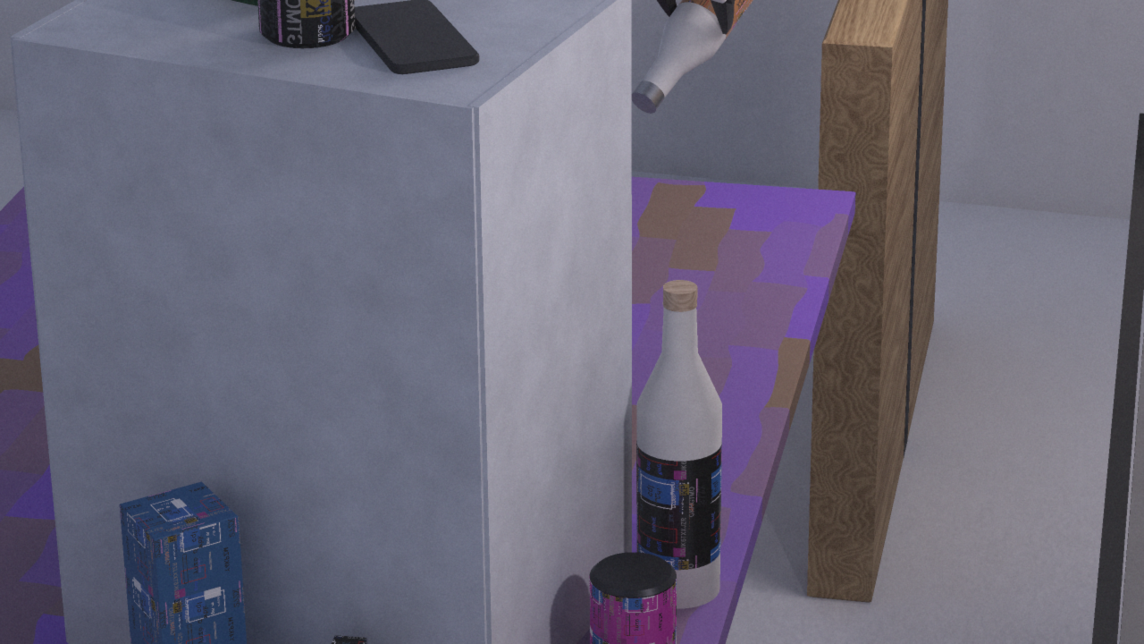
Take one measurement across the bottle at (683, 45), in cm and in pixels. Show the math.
Physical size ≈ 5.3 cm
Edge pixels: (663, 31), (705, 61)
Size in pixels = √((705 − 663)² + (61 − 31)²) = 52 px
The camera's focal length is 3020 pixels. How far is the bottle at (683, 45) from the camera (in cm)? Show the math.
Distance = focal length × physical size ÷ size in pixels = 3020 × 5.3 ÷ 52 = 307.8 cm
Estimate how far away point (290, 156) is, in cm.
236.9
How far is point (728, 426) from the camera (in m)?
3.05
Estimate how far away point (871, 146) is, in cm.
373.6
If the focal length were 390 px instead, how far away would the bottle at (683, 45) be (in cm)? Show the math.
Distance = focal length × physical size ÷ size in pixels = 390 × 5.3 ÷ 52 = 39.8 cm
